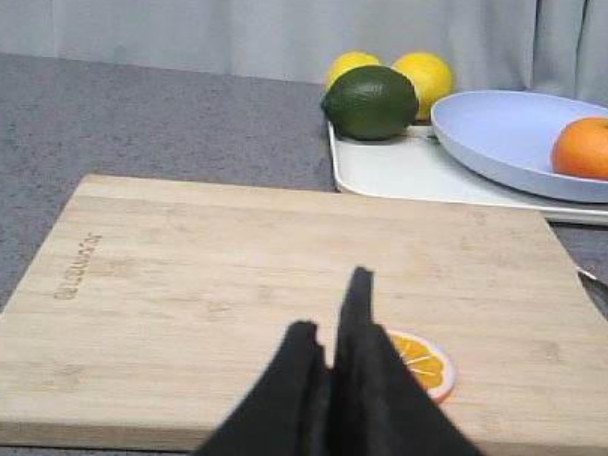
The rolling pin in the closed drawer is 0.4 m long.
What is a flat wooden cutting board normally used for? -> chopping food
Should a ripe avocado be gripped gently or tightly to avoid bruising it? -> gently
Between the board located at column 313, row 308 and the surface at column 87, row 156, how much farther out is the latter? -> Roughly 19.2cm farther from the camera.
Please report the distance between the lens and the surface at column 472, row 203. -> Roughly 54.0cm.
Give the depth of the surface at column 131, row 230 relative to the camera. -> About 46.2cm.
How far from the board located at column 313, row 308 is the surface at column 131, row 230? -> Best guess: 13.3cm.
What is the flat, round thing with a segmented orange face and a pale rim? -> a citrus slice
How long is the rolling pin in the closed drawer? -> 0.4 m
